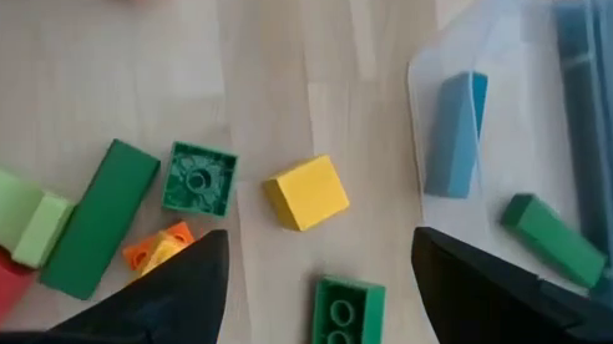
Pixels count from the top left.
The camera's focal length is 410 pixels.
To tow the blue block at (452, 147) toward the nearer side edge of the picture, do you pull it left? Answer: no
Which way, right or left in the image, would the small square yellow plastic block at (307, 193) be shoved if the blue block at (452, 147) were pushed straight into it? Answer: left
